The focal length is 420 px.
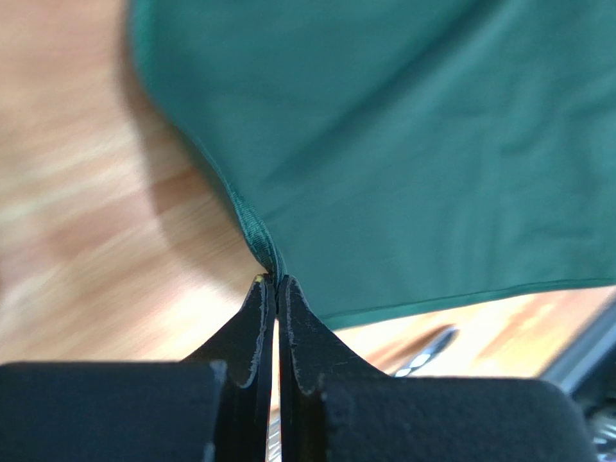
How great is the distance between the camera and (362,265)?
24.7 centimetres

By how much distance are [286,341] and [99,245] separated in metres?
0.112

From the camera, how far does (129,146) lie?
16.7 cm

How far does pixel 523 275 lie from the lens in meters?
0.336

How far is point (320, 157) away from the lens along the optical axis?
22.1 cm

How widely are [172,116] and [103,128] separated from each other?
0.094ft

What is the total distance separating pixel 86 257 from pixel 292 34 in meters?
0.140

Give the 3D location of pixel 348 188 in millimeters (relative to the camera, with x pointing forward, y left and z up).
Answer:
(235, -22, 24)

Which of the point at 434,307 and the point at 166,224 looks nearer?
the point at 166,224

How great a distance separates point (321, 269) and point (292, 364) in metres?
0.158

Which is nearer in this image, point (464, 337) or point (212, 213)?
point (212, 213)

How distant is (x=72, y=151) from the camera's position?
0.155 meters

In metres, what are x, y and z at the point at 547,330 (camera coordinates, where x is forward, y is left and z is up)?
(0.372, -0.207, -0.086)

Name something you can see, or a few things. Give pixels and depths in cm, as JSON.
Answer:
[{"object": "fork", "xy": [432, 348], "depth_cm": 28.7}, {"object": "napkin", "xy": [422, 145], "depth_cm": 26.1}]

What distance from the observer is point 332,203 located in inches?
9.07

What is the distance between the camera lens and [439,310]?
28.8 centimetres

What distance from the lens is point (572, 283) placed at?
1.234ft

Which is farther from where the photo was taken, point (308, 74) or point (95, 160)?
point (308, 74)
